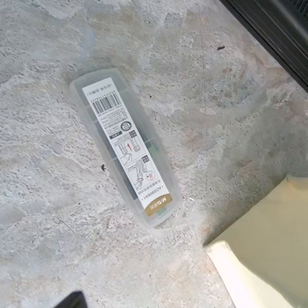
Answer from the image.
1. From the camera's point of view, which is nearer: the bag near <298, 251> or the surface at <97, 106>? Reply in plain English.
It's the bag near <298, 251>.
2. I need to know: is the surface at <42, 202> over 12 cm from the camera?
Yes.
3. Work out how far the surface at <97, 106> is from the bag near <298, 251>. Give it in cm. Reply in plain English.
Close to 19.0 cm.
4. What's the depth to the surface at <138, 42>, in cm? Reply in plain English.
29.3 cm or so.
